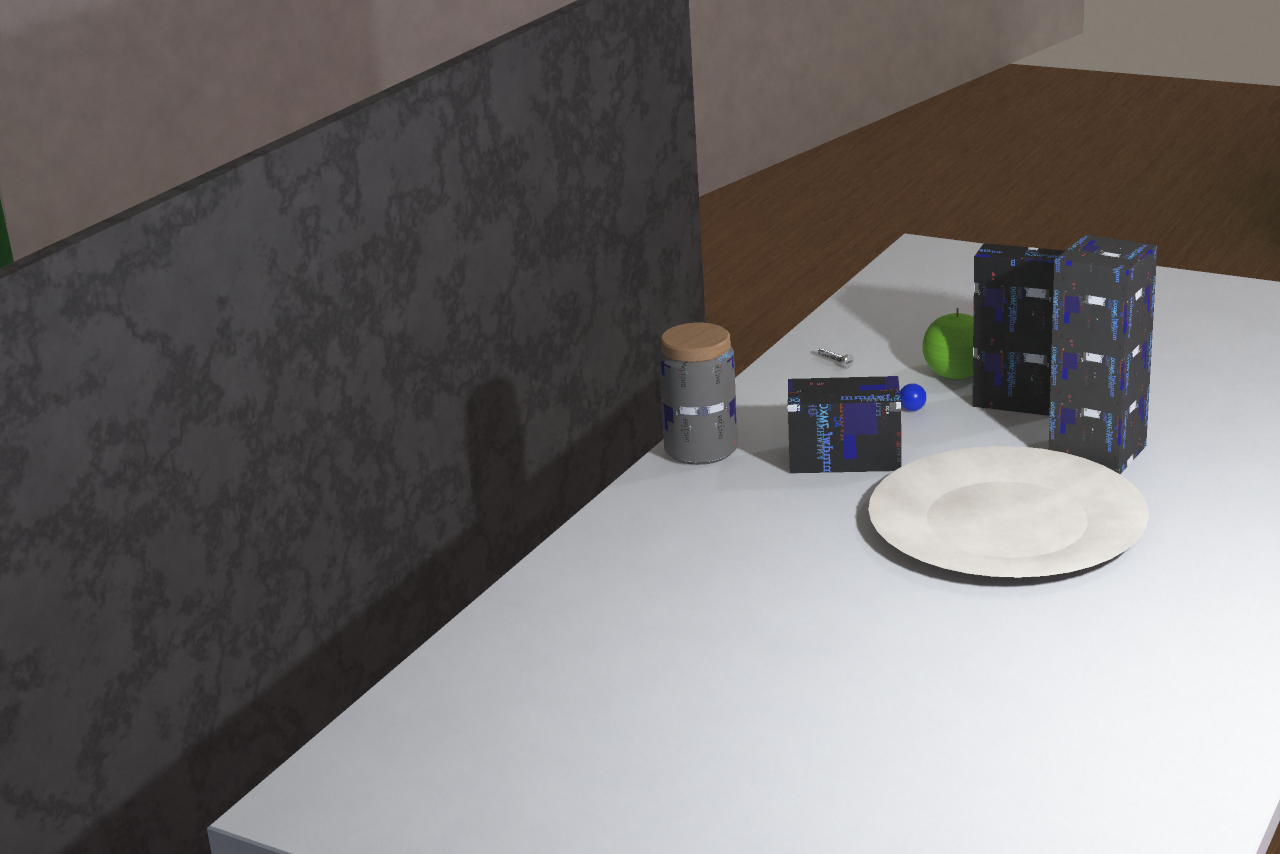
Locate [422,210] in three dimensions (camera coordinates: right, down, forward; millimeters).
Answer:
(-243, -242, 2193)

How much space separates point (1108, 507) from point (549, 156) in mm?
867

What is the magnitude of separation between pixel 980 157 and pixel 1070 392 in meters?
3.90

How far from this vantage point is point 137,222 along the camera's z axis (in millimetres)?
1805

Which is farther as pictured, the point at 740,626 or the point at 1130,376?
the point at 1130,376

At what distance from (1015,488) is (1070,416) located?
0.309ft

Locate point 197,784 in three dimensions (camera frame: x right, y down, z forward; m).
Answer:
(-0.454, 0.367, 2.017)

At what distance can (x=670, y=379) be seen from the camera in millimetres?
2009

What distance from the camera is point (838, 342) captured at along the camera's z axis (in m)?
2.31

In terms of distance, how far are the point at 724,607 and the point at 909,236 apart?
96.2 centimetres

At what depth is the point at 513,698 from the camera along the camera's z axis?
1673 mm

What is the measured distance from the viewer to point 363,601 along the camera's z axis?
2.22 metres

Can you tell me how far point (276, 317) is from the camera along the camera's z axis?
2.00 m

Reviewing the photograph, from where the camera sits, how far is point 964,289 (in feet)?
7.97

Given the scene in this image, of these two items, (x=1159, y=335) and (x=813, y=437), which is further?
(x=1159, y=335)

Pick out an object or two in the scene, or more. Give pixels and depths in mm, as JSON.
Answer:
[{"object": "box", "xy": [844, 424], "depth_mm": 1985}]

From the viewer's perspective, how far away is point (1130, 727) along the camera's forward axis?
5.183 ft

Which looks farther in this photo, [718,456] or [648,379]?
[648,379]
